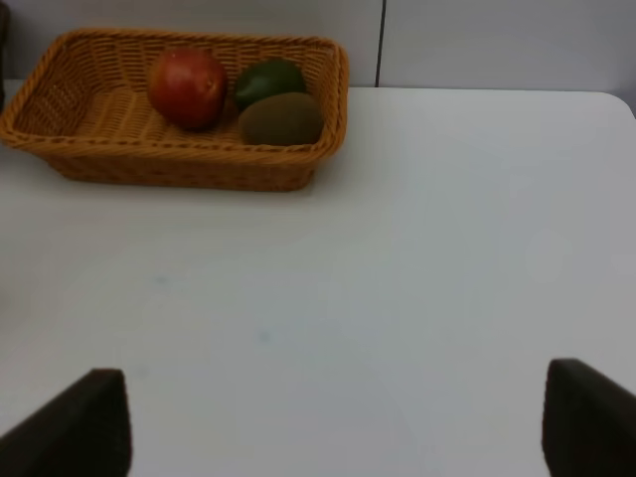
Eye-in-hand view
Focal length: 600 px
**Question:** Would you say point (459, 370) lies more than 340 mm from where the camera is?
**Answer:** Yes.

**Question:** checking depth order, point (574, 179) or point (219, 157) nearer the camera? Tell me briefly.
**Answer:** Point (219, 157), by the look of it.

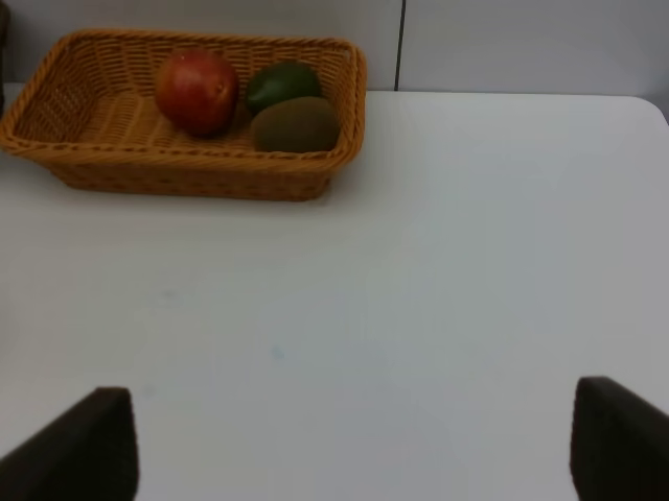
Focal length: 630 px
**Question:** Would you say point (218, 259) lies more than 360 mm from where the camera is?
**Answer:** Yes.

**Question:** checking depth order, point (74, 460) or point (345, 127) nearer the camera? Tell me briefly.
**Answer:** Point (74, 460), by the look of it.

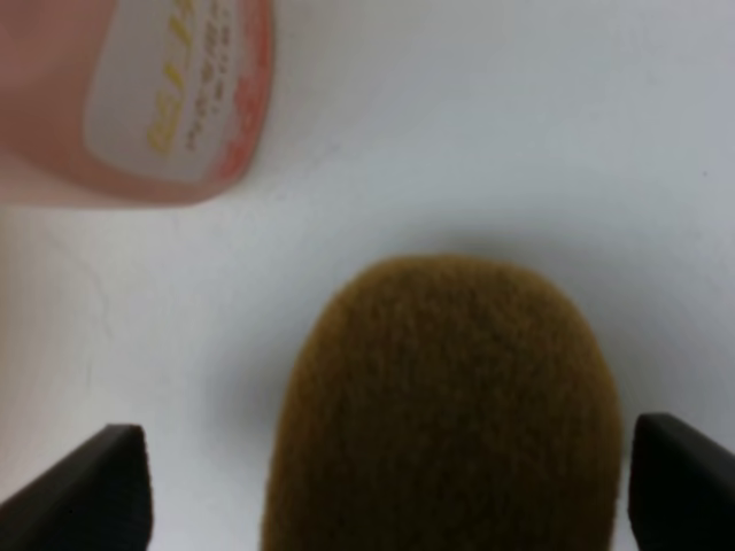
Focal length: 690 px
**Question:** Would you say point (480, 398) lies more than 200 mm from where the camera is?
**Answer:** No.

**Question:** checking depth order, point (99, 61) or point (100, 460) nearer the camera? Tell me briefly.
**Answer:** Point (99, 61), by the look of it.

